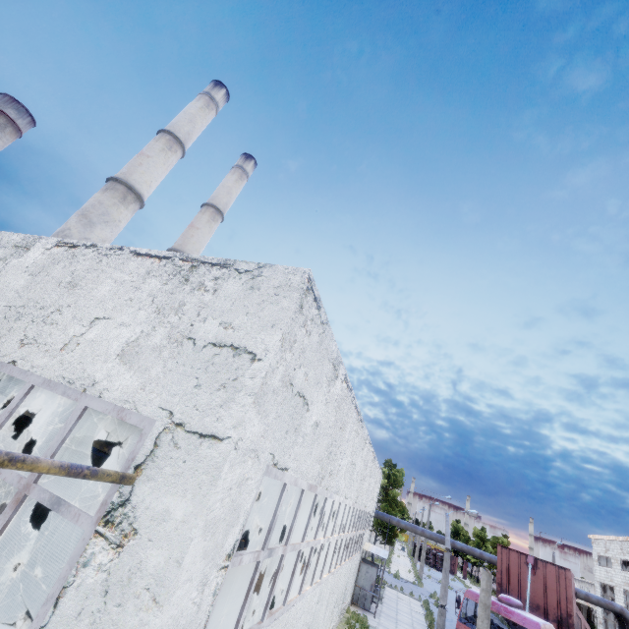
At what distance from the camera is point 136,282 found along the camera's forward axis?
5.77 metres

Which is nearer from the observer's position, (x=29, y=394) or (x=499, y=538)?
(x=29, y=394)

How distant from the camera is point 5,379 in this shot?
16.5 meters

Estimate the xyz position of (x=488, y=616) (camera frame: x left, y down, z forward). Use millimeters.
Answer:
(-6630, 11486, 11953)

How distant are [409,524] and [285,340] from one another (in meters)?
27.1

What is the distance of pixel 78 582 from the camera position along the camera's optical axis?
3314 mm

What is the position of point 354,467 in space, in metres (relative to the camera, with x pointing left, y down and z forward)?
(-1.54, 5.91, 12.16)

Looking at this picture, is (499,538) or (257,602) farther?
(499,538)

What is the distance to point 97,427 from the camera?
8.69 meters

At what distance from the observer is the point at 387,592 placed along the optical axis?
2636 centimetres

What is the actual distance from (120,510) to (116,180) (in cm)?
2430

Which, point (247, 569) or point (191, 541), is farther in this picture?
point (247, 569)

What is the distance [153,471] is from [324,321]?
11.7 ft

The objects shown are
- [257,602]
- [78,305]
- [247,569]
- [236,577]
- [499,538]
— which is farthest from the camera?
[499,538]

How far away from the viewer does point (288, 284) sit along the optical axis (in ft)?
16.2

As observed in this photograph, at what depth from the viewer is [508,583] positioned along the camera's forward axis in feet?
50.5

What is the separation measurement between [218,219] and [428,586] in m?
47.8

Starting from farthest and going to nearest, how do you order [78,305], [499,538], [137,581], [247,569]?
[499,538], [247,569], [78,305], [137,581]

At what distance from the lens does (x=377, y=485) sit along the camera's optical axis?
23.6 metres

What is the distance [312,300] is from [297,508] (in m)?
4.53

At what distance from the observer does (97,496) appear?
9477 millimetres

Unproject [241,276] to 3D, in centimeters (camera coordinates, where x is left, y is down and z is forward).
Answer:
(122, -63, 525)

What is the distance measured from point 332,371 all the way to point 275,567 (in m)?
3.97
